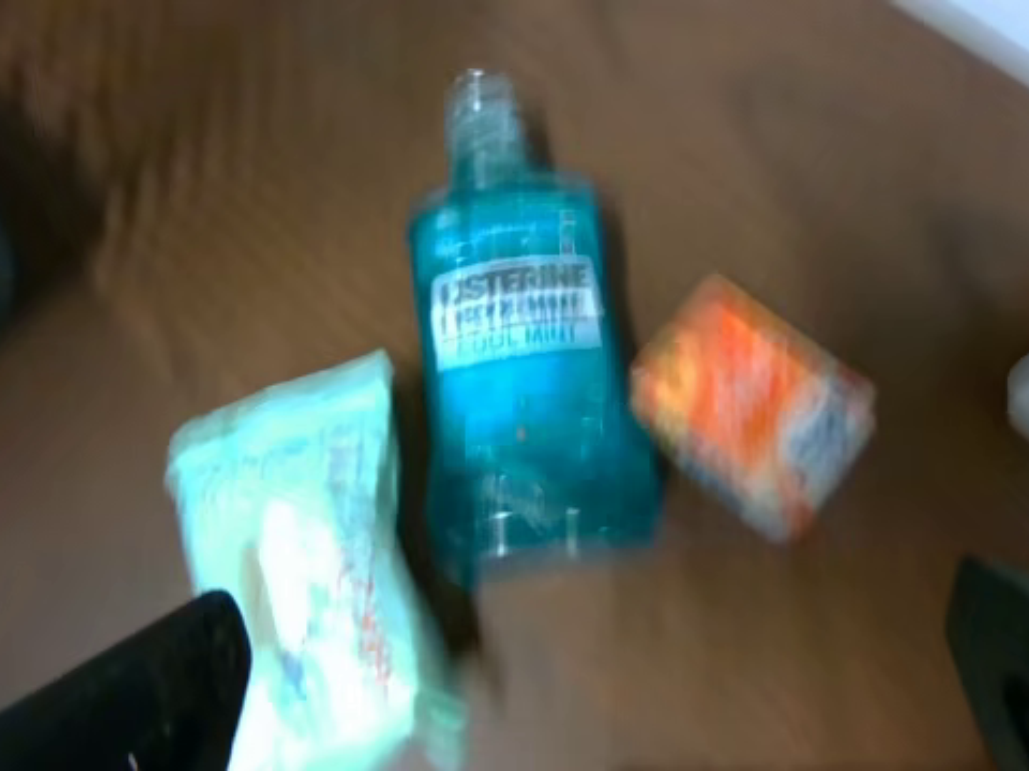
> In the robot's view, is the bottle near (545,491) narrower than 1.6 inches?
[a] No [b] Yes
a
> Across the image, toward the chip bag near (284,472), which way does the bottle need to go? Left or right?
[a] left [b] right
a
